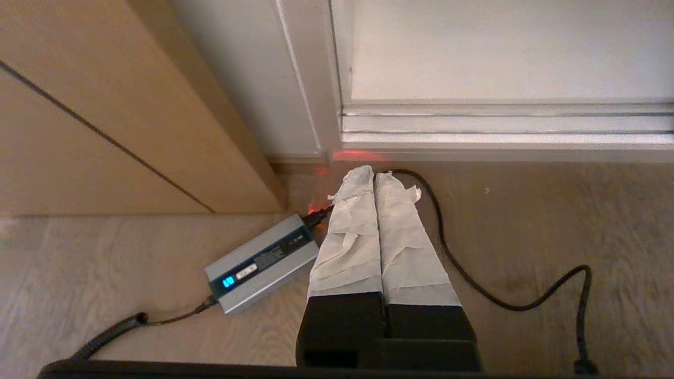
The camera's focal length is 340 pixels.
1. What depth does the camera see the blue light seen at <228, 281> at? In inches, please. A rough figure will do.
26 inches
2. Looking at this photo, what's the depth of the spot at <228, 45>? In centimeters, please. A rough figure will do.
44 centimeters
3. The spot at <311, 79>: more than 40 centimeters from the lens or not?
yep
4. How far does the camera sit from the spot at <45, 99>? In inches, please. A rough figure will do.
15 inches
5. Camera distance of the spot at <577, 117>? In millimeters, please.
719 millimeters
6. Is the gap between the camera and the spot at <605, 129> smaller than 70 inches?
yep
